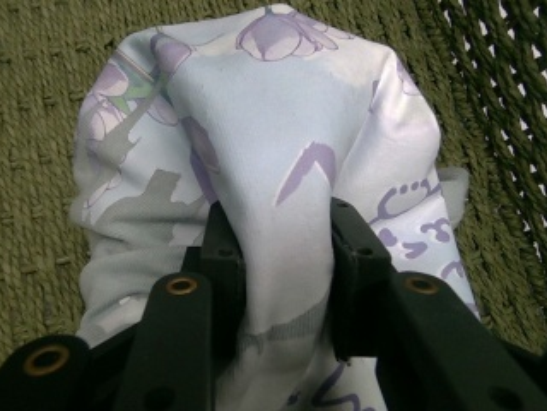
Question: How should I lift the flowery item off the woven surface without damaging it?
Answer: Pinch it gently and lift it slowly so it doesn't snag or tear.

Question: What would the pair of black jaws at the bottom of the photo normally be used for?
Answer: gripping and picking things up

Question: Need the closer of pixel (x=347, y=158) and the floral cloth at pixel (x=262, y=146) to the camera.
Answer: floral cloth at pixel (x=262, y=146)

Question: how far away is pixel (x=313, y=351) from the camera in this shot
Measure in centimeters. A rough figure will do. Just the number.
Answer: 8

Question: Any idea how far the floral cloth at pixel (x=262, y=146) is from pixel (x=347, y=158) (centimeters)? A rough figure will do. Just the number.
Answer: 3

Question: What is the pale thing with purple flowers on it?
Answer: a piece of printed cloth

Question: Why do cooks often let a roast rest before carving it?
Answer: Resting helps the meat hold on to its juices when it's cut.

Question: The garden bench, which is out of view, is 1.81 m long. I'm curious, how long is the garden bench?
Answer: The garden bench is 1.81 m long.

